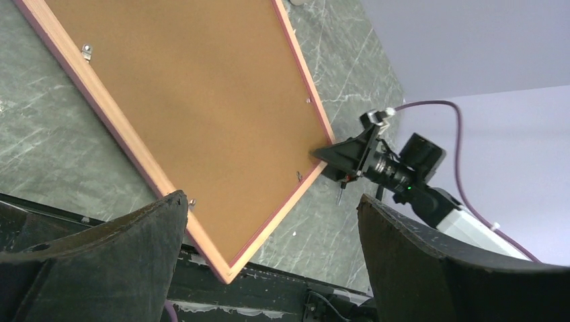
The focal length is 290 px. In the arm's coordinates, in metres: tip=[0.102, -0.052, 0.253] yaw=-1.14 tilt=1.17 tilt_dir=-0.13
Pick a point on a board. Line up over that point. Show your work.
Board: pixel (193, 80)
Where the gripper would land: (94, 178)
Offset right in the image ≈ 0.098 m
Offset up in the image ≈ 0.122 m
Image right, in the arm's axes = (cos(yaw), sin(yaw)) = (cos(-1.14), sin(-1.14)) = (0.418, -0.909)
Image up, in the arm's axes = (-sin(yaw), cos(yaw)) = (0.909, 0.418)
Move = offset right × image right + offset up × image up = 0.098 × (0.418, -0.909) + 0.122 × (0.909, 0.418) = (0.152, -0.038) m
New position = tip + move = (0.102, -0.052) + (0.152, -0.038) = (0.254, -0.090) m
Distance to move = √(0.152² + (-0.038)²) = 0.157 m
Already lined up (within 0.02 m)? 0.157 ≥ 0.02, so no
